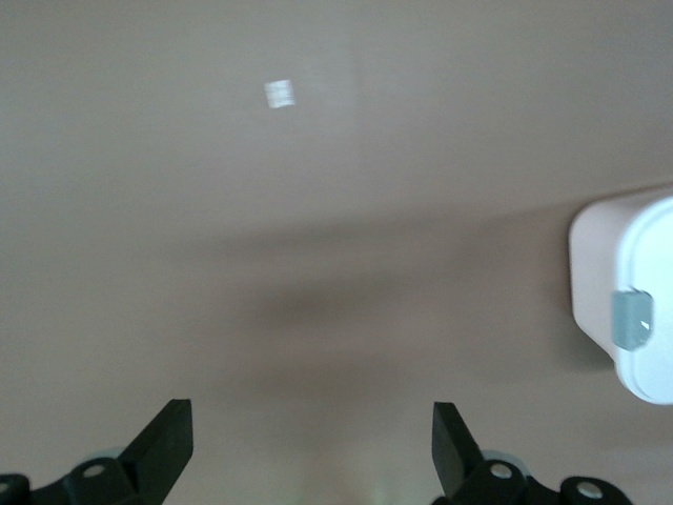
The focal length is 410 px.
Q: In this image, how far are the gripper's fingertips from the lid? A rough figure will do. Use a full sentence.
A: The lid lies roughly 41 centimetres from the fingertips.
